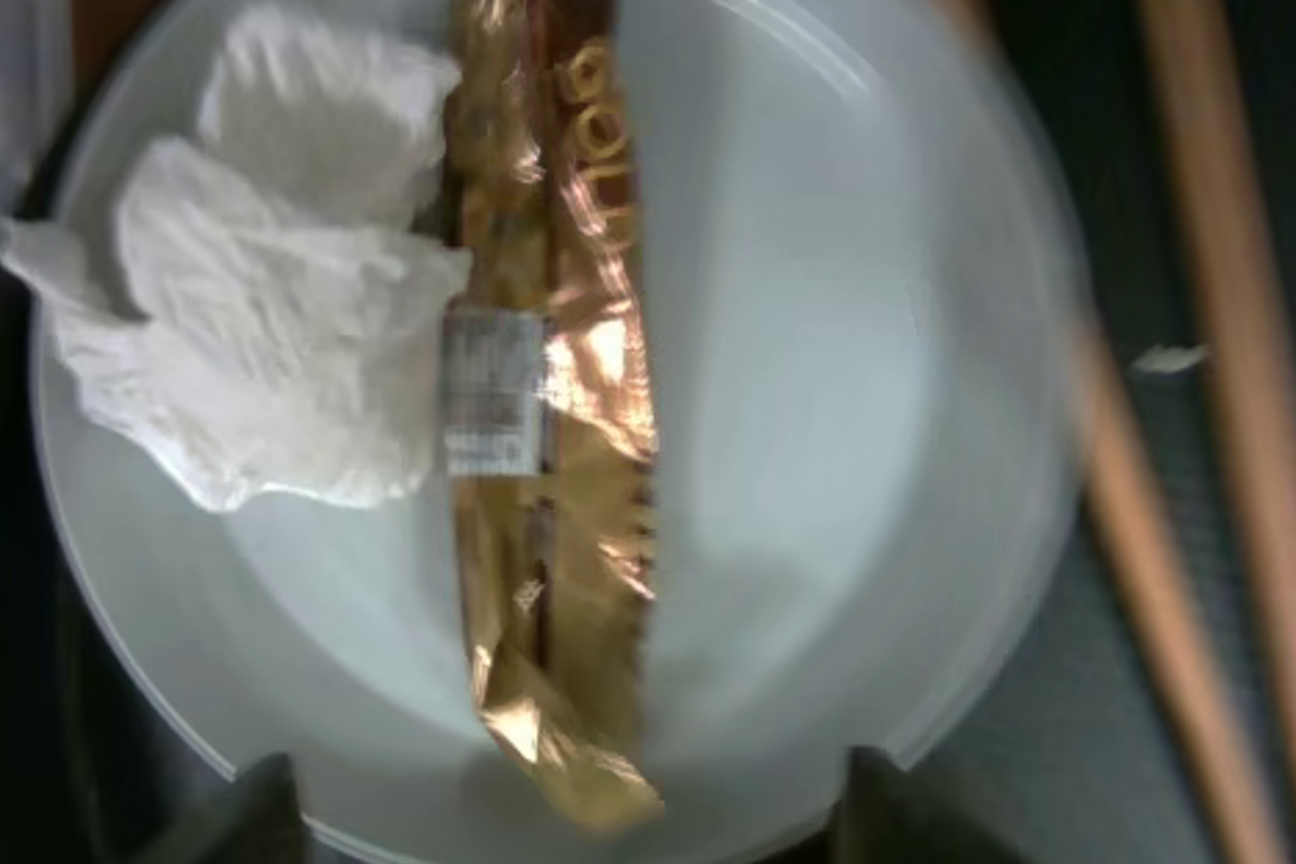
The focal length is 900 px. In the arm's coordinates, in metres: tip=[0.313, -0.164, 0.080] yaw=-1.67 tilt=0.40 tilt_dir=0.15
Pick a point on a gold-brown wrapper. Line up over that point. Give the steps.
Gold-brown wrapper: pixel (555, 524)
Going straight down, the gripper lands at: (613, 640)
Gap right in the picture: about -0.011 m
Gap up in the picture: about 0.021 m
Picture right, in the arm's axes = (cos(yaw), sin(yaw)) = (cos(-1.67), sin(-1.67)) = (-0.099, -0.995)
Picture up, in the arm's axes = (-sin(yaw), cos(yaw)) = (0.995, -0.099)
Move = gap right * picture right + gap up * picture up = -0.011 * (-0.099, -0.995) + 0.021 * (0.995, -0.099) = (0.022, 0.009) m
Goal = tip + move = (0.313, -0.164) + (0.022, 0.009) = (0.335, -0.155) m
Distance to move = sqrt(0.022^2 + 0.009^2) = 0.024 m
Lined up to begin with (within 0.02 m)? 0.024 >= 0.02, so no
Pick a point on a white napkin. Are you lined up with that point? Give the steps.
White napkin: pixel (264, 383)
Going straight down, the gripper lands at: (613, 640)
Gap right in the picture: about -0.051 m
Gap up in the picture: about 0.045 m
Picture right, in the arm's axes = (cos(yaw), sin(yaw)) = (cos(-1.67), sin(-1.67)) = (-0.099, -0.995)
Picture up, in the arm's axes = (-sin(yaw), cos(yaw)) = (0.995, -0.099)
Move = gap right * picture right + gap up * picture up = -0.051 * (-0.099, -0.995) + 0.045 * (0.995, -0.099) = (0.050, 0.046) m
Goal = tip + move = (0.313, -0.164) + (0.050, 0.046) = (0.363, -0.118) m
Distance to move = sqrt(0.050^2 + 0.046^2) = 0.068 m
Lined up (within 0.02 m)? 0.068 >= 0.02, so no
